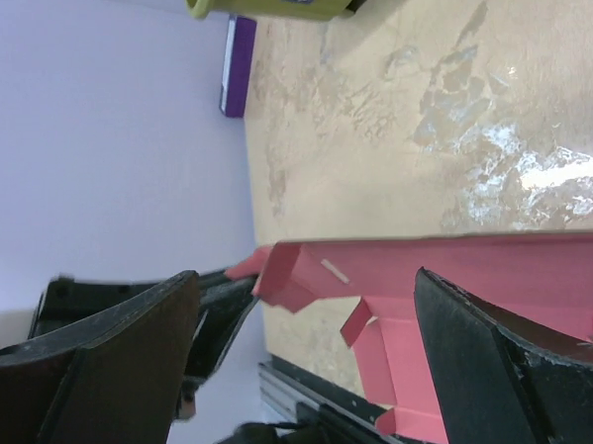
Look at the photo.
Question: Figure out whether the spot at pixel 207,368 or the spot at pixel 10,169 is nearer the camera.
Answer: spot at pixel 207,368

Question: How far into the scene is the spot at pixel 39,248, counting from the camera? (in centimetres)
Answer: 66

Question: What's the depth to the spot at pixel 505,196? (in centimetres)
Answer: 27

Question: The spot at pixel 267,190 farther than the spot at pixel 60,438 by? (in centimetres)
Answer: 63

